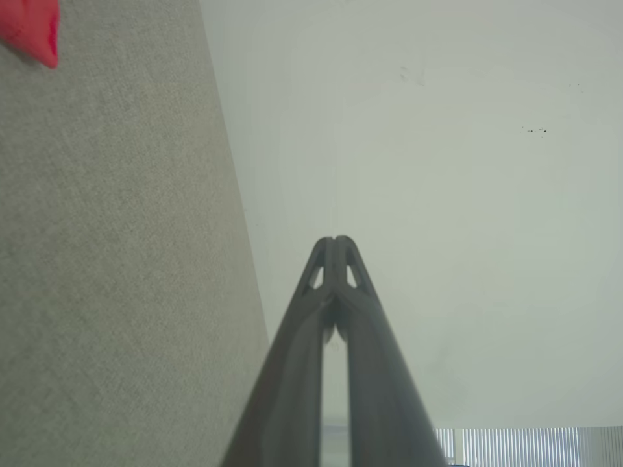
(1) camera to the point at x=355, y=128 longer than camera to the point at x=241, y=297? (yes/no)
Solution: Yes
(2) From where this photo was taken, how far away is the point at x=586, y=65? (Unit: millimetres) Roughly is fine. Don't use digits.
Solution: Four hundred fifty-six millimetres
(3) What distance is the point at x=248, y=172 from the camera at? (Unit: millimetres) Roughly is fine. Don't use digits.
Solution: Six hundred thirty-eight millimetres
(4) Compute the depth of the point at x=479, y=248 in camera coordinates. (Unit: millimetres) Roughly is fine. Don't use digits.
Solution: Six hundred eighty-eight millimetres
